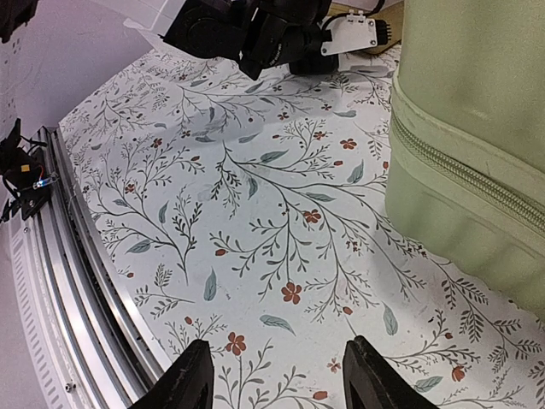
Tell me if the spot at (506, 131) is farther away than the spot at (301, 176).

No

So how far away from us is the spot at (314, 187) in this picture, in cm?

28.4 cm

Give the 3D distance separating the spot at (325, 18) and the spot at (301, 176). I need it in cm.

21.0 cm

Please tell me the depth of the spot at (517, 168) as seen from the camera. I need it in cm.

9.3 cm

How far would I have to move to get from the spot at (144, 128) to the spot at (517, 168) in a straight line, in cm?

44.4 cm

In this picture, how far from the camera is the spot at (325, 18), in cm?

31.2 cm

Tell me how far into the scene the spot at (144, 128) sits, measured from the camera. I need it in cm.

40.5 cm

